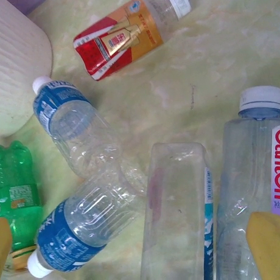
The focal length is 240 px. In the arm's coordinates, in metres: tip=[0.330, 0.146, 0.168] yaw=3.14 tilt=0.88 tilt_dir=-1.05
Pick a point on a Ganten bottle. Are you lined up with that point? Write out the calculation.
Ganten bottle: pixel (262, 170)
Going straight down, the gripper lands at: (200, 215)
Gap right in the image ≈ 0.046 m
Gap up in the image ≈ 0.029 m
Image right, in the arm's axes = (cos(yaw), sin(yaw)) = (cos(3.14), sin(3.14)) = (-1.000, 0.002)
Image up, in the arm's axes = (-sin(yaw), cos(yaw)) = (-0.002, -1.000)
Move = gap right × image right + gap up × image up = 0.046 × (-1.000, 0.002) + 0.029 × (-0.002, -1.000) = (-0.046, -0.029) m
New position = tip + move = (0.330, 0.146) + (-0.046, -0.029) = (0.284, 0.117) m
Length of the move = √((-0.046)² + (-0.029)²) = 0.054 m
Lined up (within 0.02 m)? 0.054 ≥ 0.02, so no
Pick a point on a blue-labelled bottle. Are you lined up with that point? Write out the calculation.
Blue-labelled bottle: pixel (79, 231)
Going straight down, the gripper lands at: (200, 215)
Gap right in the image ≈ -0.110 m
Gap up in the image ≈ -0.013 m
Image right, in the arm's axes = (cos(yaw), sin(yaw)) = (cos(3.14), sin(3.14)) = (-1.000, 0.002)
Image up, in the arm's axes = (-sin(yaw), cos(yaw)) = (-0.002, -1.000)
Move = gap right × image right + gap up × image up = -0.110 × (-1.000, 0.002) + (-0.013) × (-0.002, -1.000) = (0.110, 0.013) m
New position = tip + move = (0.330, 0.146) + (0.110, 0.013) = (0.440, 0.159) m
Length of the move = √(0.110² + 0.013²) = 0.111 m
Lined up (within 0.02 m)? 0.111 ≥ 0.02, so no
